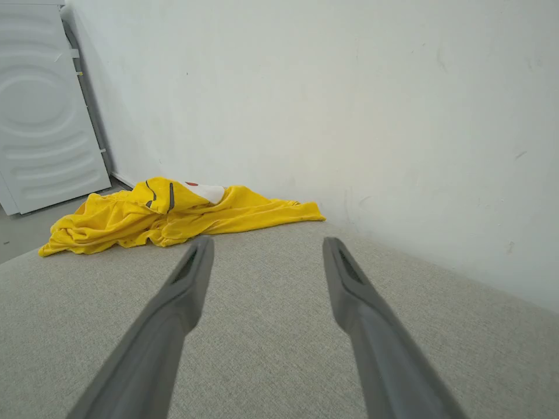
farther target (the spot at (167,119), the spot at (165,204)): spot at (167,119)
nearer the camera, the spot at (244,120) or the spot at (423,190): spot at (423,190)
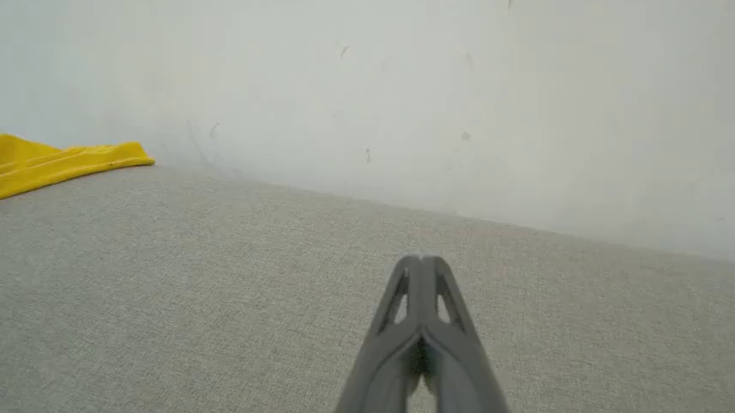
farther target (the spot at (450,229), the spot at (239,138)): spot at (239,138)
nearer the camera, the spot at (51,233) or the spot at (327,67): spot at (51,233)
